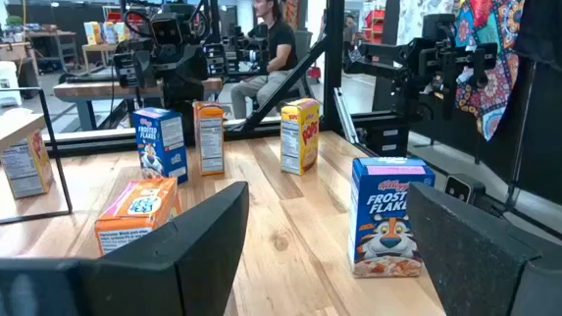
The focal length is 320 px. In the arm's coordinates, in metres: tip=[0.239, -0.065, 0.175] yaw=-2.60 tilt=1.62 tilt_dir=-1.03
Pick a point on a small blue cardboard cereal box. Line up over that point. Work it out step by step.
Small blue cardboard cereal box: pixel (384, 256)
Going straight down, the gripper lands: below the picture
Error right in the picture ≈ 0.072 m
Error up in the picture ≈ 0.183 m
Picture right, in the arm's axes = (cos(yaw), sin(yaw)) = (cos(-2.60), sin(-2.60)) = (-0.857, -0.516)
Picture up, in the arm's axes = (-sin(yaw), cos(yaw)) = (0.516, -0.857)
Move = error right × picture right + error up × picture up = 0.072 × (-0.857, -0.516) + 0.183 × (0.516, -0.857) = (0.033, -0.194) m
New position = tip + move = (0.239, -0.065) + (0.033, -0.194) = (0.272, -0.259) m
Length of the move = √(0.033² + (-0.194)²) = 0.197 m
Lined up to begin with (within 0.02 m)? 0.197 ≥ 0.02, so no
